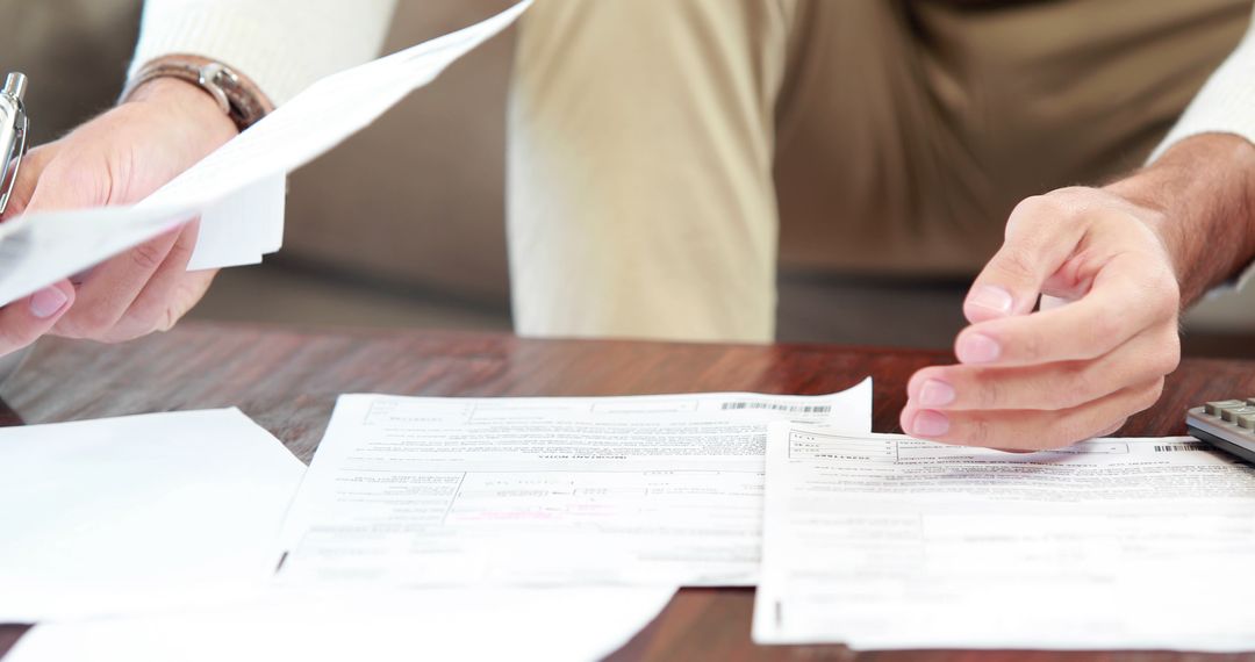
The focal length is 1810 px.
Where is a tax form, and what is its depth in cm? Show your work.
Location: (545, 490)
Opposite edges: (288, 516), (866, 430)
Span in the image = √((866 - 288)² + (516 - 430)²) = 584 px
Real span ≈ 22.0 cm
Distance from the camera = focal length × real span / span in the image = 1810 × 22.0 / 584 = 68.2 cm
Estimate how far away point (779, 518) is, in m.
0.650
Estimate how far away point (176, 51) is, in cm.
93.6
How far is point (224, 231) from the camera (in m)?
0.783
